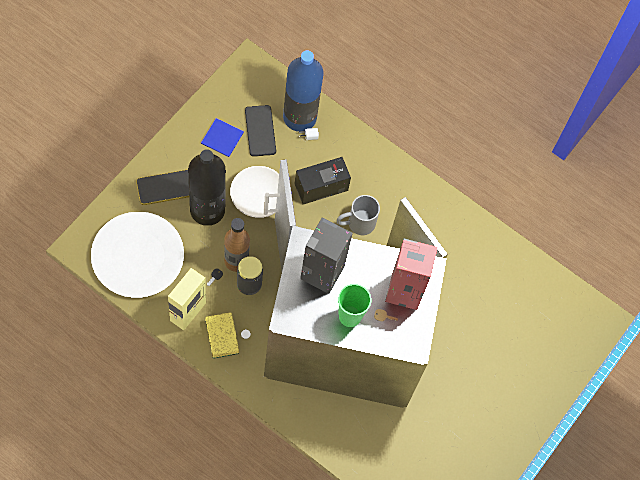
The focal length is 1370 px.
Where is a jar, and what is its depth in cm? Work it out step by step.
Position in the image: (249, 275)
Opposite edges: (237, 275), (262, 275)
Size in the image = 262 − 237 = 25 px
True size ≈ 5.9 cm
Depth = focal length × true size ÷ size in the image = 1370 × 5.9 ÷ 25 = 323.3 cm
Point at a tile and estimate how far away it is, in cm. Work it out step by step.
Position in the image: (222, 137)
Opposite edges: (209, 130), (236, 144)
Size in the image = √((236 − 209)² + (144 − 130)²) = 30 px
True size ≈ 7.8 cm
Depth = focal length × true size ÷ size in the image = 1370 × 7.8 ÷ 30 = 356.2 cm
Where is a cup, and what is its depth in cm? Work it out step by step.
Position in the image: (353, 304)
Opposite edges: (354, 284), (354, 325)
Size in the image = 325 − 284 = 41 px
True size ≈ 8.9 cm
Depth = focal length × true size ÷ size in the image = 1370 × 8.9 ÷ 41 = 297.4 cm
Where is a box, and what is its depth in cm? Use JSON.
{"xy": [187, 299], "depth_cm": 313.1}
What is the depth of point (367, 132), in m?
3.524
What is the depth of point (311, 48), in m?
4.382
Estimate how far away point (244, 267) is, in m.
3.235
